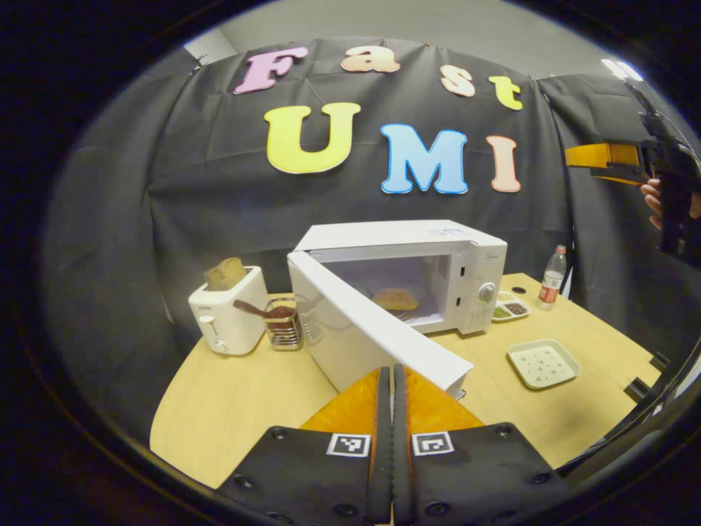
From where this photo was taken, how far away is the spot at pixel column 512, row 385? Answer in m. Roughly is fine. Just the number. 0.31
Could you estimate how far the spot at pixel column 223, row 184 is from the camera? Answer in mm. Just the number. 684
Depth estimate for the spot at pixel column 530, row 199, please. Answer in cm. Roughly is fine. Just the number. 81
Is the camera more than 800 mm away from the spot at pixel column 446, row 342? No.
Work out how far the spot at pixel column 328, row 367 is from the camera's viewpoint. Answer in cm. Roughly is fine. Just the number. 35
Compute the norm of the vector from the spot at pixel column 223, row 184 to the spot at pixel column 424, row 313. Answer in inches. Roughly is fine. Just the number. 31
